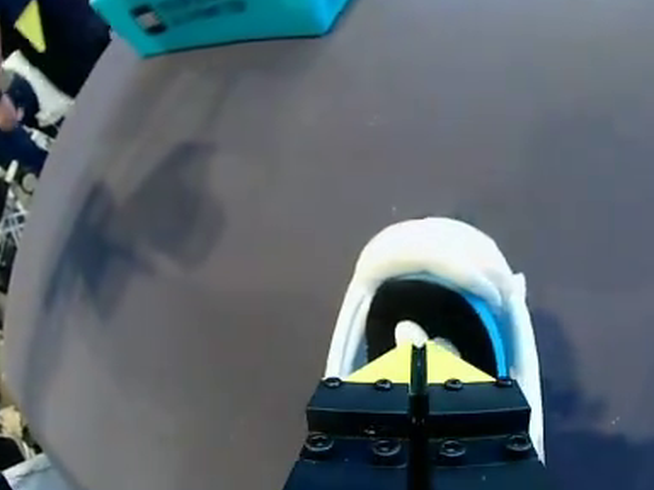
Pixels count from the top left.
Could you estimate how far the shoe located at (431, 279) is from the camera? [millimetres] 106 millimetres.
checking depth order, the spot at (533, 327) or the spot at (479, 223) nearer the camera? The spot at (533, 327).
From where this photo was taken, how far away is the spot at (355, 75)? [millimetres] 288 millimetres.
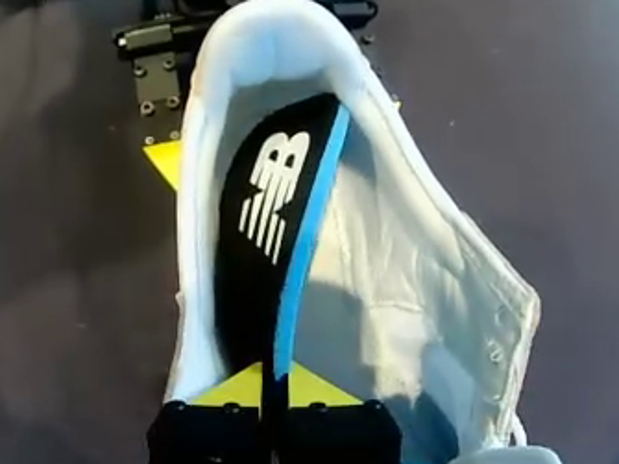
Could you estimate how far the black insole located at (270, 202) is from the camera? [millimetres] 116 millimetres.
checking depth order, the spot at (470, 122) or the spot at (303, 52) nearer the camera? The spot at (303, 52).
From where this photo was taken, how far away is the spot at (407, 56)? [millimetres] 228 millimetres.
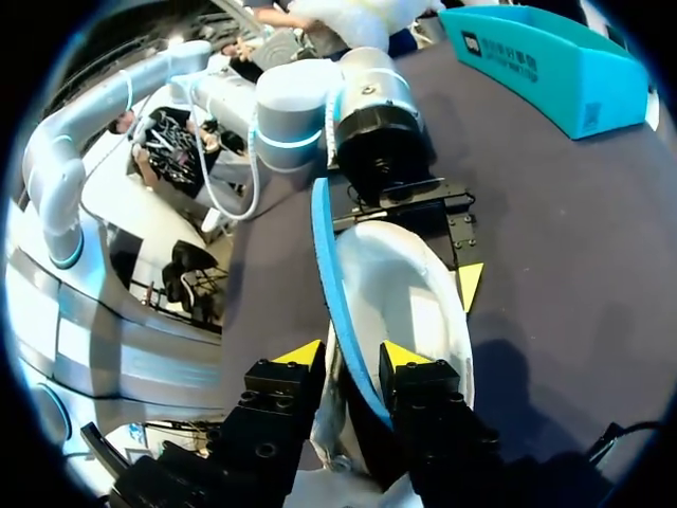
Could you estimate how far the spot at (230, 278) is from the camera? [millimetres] 408 millimetres.
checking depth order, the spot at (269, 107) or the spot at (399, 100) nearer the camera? The spot at (399, 100).
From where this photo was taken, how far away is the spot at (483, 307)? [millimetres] 168 millimetres.
